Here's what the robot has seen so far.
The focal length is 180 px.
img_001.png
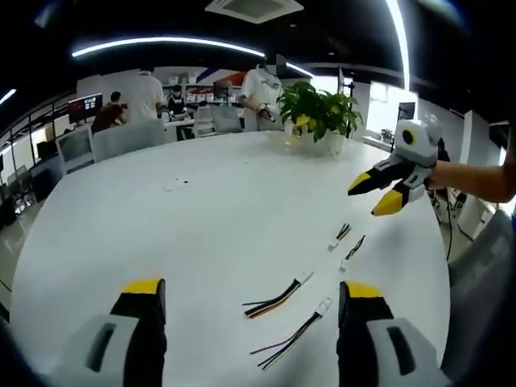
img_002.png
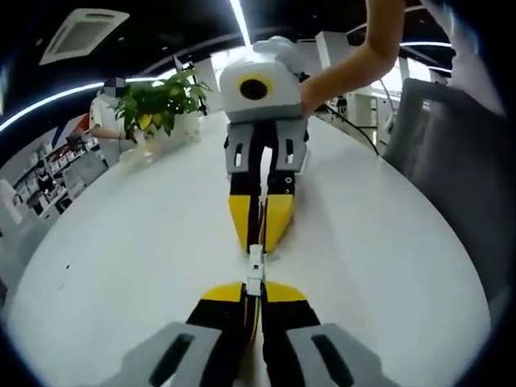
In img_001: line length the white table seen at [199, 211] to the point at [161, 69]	6023 mm
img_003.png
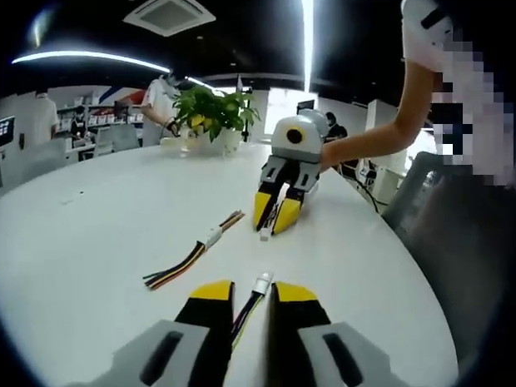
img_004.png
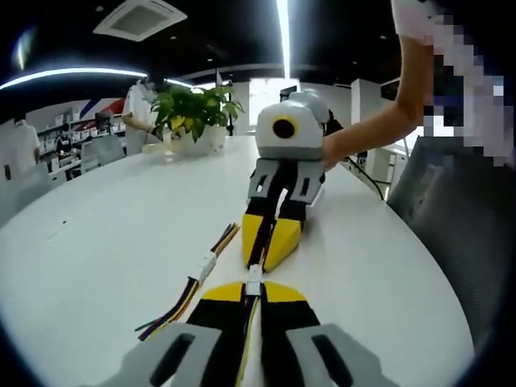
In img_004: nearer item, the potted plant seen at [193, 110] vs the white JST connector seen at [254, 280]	The white JST connector
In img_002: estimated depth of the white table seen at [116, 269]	155 mm
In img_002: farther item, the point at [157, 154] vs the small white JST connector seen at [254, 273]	The point at [157, 154]
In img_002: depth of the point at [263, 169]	291 mm
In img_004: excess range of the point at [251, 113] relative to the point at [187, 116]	4834 mm
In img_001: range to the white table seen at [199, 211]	294 mm
